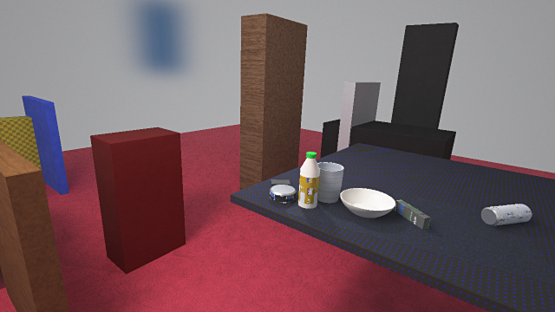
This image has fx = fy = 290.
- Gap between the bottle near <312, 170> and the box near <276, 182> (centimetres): 11.4 centimeters
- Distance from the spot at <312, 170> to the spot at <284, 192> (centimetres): 12.1 centimeters
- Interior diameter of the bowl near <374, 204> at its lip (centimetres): 15.7 centimeters
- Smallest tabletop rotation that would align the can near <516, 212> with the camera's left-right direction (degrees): 15°
